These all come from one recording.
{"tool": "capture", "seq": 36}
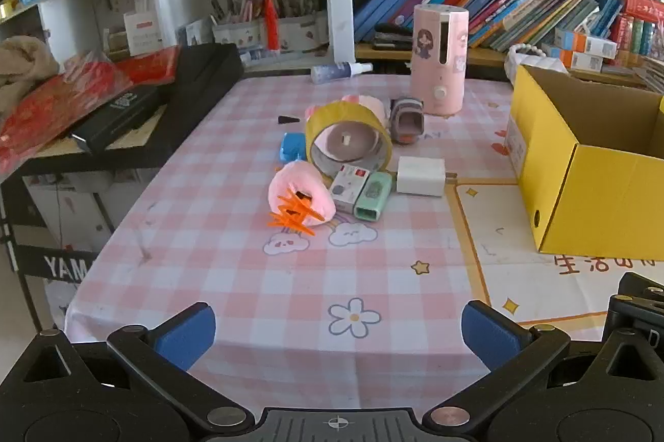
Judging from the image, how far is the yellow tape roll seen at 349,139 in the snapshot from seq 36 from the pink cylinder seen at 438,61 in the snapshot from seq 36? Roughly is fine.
9 in
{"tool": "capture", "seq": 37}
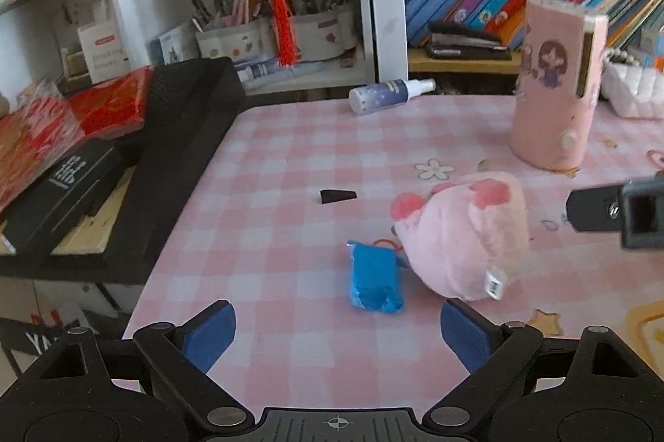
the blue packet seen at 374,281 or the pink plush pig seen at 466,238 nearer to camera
the pink plush pig
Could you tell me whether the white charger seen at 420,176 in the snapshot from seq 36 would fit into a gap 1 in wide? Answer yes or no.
no
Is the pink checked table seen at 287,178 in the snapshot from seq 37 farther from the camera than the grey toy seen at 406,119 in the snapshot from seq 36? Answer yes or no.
no
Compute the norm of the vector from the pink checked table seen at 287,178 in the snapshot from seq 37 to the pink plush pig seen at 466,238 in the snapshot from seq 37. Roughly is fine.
9 in
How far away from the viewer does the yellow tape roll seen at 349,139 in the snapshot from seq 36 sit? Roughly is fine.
16 in
